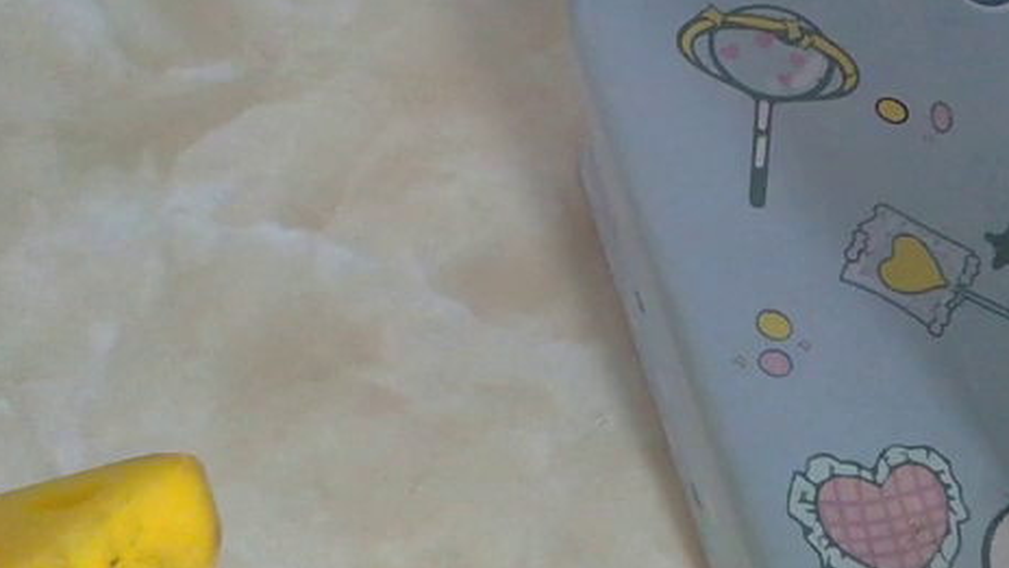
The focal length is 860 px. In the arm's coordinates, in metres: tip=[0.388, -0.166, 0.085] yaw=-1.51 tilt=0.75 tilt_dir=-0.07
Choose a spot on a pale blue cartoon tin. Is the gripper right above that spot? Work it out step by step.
Pale blue cartoon tin: pixel (964, 155)
Where the gripper would land: (594, 482)
Offset right in the picture: about 0.039 m
Offset up in the picture: about 0.041 m
Picture right, in the arm's axes = (cos(yaw), sin(yaw)) = (cos(-1.51), sin(-1.51)) = (0.061, -0.998)
Picture up, in the arm's axes = (-sin(yaw), cos(yaw)) = (0.998, 0.061)
Move = offset right * picture right + offset up * picture up = 0.039 * (0.061, -0.998) + 0.041 * (0.998, 0.061) = (0.043, -0.036) m
New position = tip + move = (0.388, -0.166) + (0.043, -0.036) = (0.431, -0.202) m
Length of the move = sqrt(0.043^2 + (-0.036)^2) = 0.056 m
Lined up (within 0.02 m)? 0.056 >= 0.02, so no
